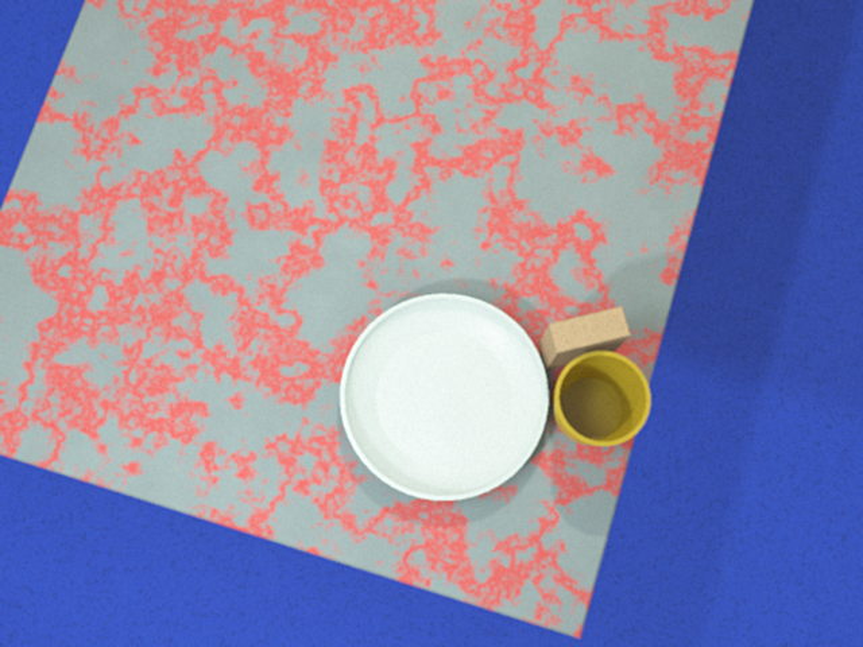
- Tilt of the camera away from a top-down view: 12°
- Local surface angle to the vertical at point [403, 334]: 66°
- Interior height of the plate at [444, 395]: 21 millimeters
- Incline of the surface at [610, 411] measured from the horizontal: 0°
